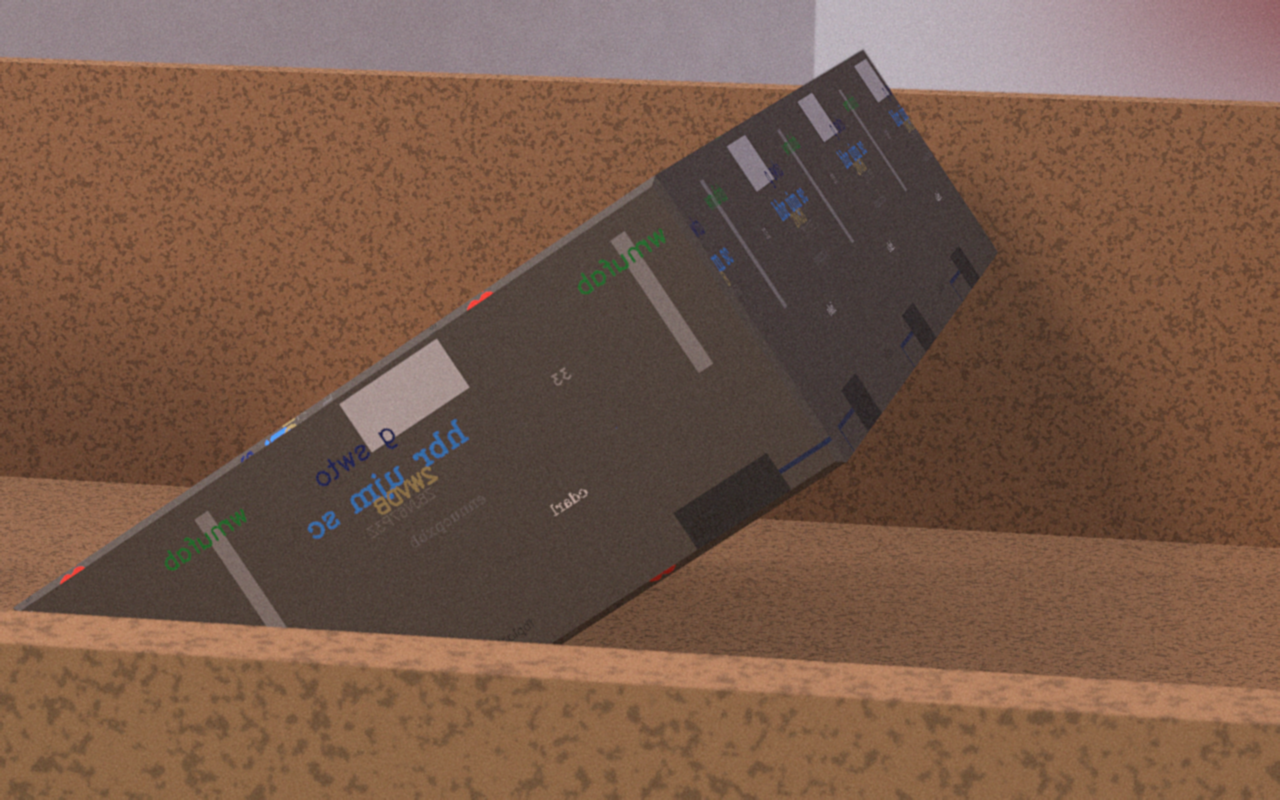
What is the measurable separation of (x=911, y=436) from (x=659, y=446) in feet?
0.718

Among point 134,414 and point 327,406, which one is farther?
point 134,414

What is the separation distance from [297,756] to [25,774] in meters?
0.018

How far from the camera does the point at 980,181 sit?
0.615m

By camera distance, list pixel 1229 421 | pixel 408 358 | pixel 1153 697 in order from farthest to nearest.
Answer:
pixel 1229 421 > pixel 408 358 > pixel 1153 697

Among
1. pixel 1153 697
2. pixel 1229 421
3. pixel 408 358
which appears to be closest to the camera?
pixel 1153 697

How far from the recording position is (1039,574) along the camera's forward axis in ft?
1.948

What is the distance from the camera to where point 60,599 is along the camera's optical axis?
426mm

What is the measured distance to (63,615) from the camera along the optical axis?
24.6cm

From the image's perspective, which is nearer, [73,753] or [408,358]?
[73,753]

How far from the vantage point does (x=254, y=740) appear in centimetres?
23.6

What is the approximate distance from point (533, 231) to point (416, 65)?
14.196 feet

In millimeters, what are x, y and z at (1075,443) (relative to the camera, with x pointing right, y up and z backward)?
(71, -7, -620)

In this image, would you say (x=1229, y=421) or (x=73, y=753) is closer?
(x=73, y=753)

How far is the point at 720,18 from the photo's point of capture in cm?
544.4

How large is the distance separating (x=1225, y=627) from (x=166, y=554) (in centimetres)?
19.7

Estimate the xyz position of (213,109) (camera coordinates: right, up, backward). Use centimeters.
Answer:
(-7.2, 4.9, -63.8)

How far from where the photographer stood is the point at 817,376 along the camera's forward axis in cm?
41.9

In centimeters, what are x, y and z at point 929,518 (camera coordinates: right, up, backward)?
(4.8, -2.0, -62.6)

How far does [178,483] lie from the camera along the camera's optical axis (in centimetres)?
65.0

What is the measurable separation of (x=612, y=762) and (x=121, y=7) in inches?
170.66

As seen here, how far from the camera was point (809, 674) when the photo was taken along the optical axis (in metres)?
0.234

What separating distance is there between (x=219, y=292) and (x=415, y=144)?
0.142 ft
